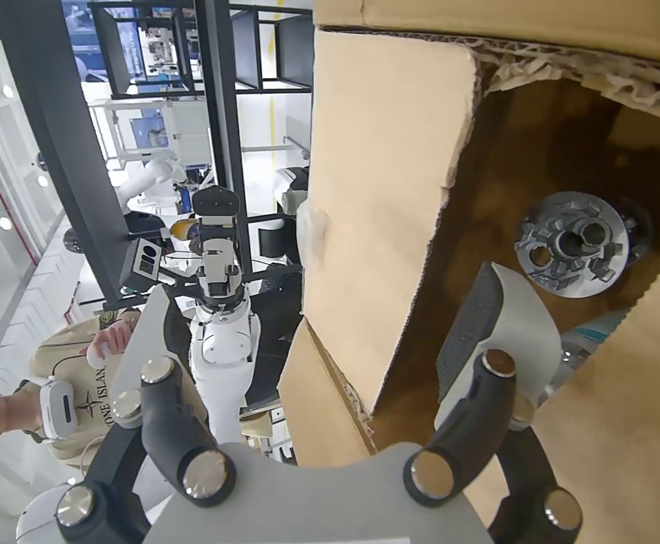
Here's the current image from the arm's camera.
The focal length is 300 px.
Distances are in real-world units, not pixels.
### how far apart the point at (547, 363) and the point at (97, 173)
94.9 centimetres

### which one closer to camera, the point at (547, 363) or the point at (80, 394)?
The point at (547, 363)

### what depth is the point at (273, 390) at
98.6 centimetres

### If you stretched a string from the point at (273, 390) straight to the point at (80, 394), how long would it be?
53.3 centimetres

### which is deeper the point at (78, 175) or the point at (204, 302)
The point at (78, 175)

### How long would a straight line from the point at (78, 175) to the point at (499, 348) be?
81.2 centimetres

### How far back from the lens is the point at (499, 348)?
7.5 centimetres

